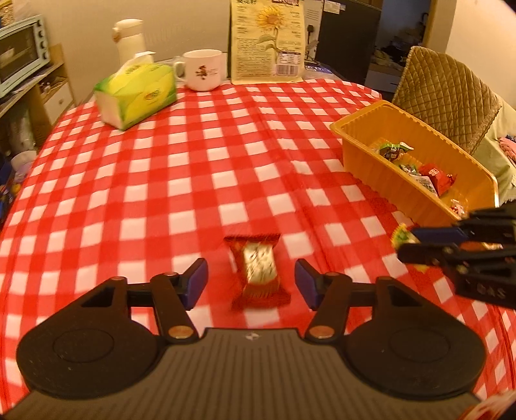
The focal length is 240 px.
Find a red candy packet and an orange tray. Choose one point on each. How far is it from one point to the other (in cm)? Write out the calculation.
Red candy packet: at (262, 290), depth ~ 18.6 cm
Orange tray: at (380, 123), depth ~ 37.4 cm
Gap in the image plane ~ 31.3 cm
Depth gap = 37.4 - 18.6 = 18.8 cm
Total distance = sqrt(gap in the image plane**2 + depth gap**2) = sqrt(31.3**2 + 18.8**2) = 36.5 cm
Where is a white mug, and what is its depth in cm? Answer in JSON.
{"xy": [203, 64], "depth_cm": 42.7}
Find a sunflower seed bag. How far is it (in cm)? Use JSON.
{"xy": [267, 32], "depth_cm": 46.5}
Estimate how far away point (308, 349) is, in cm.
5.3
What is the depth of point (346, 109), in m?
0.466
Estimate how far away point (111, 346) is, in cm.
4.8
